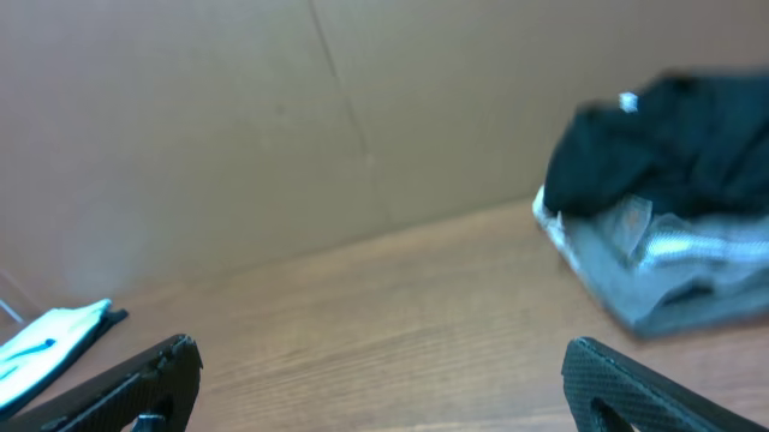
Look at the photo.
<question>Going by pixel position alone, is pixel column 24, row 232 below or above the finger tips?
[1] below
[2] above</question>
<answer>[2]</answer>
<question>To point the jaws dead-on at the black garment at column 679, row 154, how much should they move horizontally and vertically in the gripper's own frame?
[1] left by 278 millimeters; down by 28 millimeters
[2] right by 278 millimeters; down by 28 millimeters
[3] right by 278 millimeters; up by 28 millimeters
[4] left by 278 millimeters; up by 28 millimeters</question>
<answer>[2]</answer>
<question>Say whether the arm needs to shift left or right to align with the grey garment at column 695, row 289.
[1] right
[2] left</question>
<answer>[1]</answer>
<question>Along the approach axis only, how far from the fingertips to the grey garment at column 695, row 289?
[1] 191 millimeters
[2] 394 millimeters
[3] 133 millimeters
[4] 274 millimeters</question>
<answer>[1]</answer>
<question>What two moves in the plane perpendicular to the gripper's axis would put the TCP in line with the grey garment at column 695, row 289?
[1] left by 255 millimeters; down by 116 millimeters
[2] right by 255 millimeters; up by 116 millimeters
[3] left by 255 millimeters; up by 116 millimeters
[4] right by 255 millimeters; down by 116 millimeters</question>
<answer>[4]</answer>
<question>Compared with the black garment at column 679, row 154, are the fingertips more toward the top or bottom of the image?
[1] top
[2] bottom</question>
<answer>[2]</answer>
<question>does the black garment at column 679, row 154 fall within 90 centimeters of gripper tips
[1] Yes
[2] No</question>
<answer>[1]</answer>
